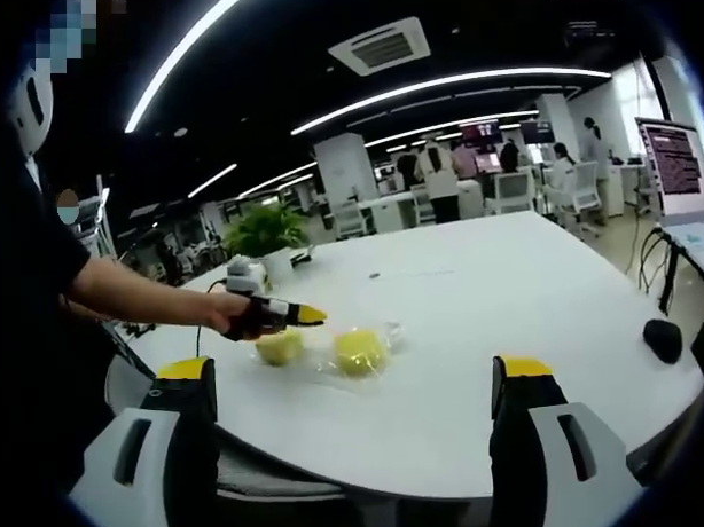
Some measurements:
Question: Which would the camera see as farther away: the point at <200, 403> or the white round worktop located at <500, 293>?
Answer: The white round worktop located at <500, 293>

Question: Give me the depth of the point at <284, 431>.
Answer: Around 0.9ft

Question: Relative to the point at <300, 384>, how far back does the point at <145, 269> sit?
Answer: Around 11.9ft

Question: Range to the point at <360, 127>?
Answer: Around 17.6ft

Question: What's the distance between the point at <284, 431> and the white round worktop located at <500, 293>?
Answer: Around 1.5ft

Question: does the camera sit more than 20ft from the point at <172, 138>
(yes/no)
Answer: No

